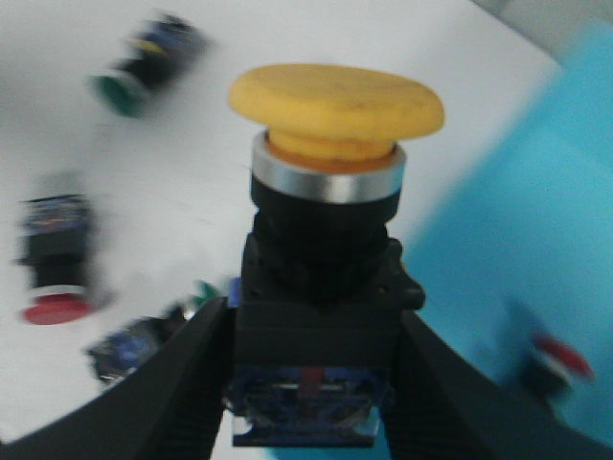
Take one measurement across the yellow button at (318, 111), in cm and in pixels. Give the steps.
True size ≈ 4.0 cm
Edge pixels: (231, 106), (442, 120)
Size in the image = sqrt((442 - 231)^2 + (120 - 106)^2) = 211 px
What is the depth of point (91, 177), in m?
0.34
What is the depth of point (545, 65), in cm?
39.7
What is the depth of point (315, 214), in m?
0.09
